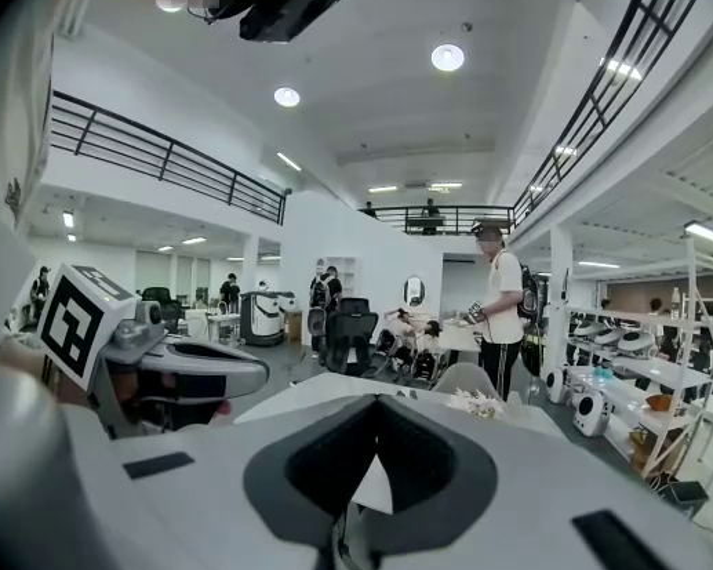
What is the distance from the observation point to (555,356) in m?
2.05

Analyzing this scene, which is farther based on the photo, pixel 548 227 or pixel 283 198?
pixel 283 198

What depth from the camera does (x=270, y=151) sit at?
580.8 cm

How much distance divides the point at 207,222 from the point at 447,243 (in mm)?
5249

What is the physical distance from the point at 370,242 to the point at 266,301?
7.668 feet

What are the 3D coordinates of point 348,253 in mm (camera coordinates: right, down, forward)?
(-178, -660, 4325)

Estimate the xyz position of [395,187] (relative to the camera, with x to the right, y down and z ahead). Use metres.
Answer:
(1.468, -3.907, 7.756)

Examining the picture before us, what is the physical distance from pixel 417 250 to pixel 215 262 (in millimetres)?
8596

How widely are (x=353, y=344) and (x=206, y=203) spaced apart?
12.410 feet

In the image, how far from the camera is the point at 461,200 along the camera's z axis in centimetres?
800.5

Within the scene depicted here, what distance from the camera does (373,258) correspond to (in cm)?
414.7

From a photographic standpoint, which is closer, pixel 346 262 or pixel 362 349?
pixel 362 349

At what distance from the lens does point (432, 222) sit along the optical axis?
207.39 inches

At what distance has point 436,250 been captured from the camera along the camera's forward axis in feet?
12.56

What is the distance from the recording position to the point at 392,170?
7070 mm

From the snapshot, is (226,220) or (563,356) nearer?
(563,356)

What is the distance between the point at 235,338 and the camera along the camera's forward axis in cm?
406.2

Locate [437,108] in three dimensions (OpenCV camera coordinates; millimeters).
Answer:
(1919, -4500, 4121)

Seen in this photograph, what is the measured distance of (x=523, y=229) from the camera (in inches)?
127.52

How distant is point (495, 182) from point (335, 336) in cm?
721.3

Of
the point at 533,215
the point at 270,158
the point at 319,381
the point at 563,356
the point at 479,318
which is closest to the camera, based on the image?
the point at 319,381

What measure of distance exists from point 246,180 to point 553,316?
21.614 feet

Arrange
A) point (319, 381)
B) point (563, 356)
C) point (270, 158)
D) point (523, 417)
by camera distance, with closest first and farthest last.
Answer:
point (523, 417) → point (319, 381) → point (563, 356) → point (270, 158)
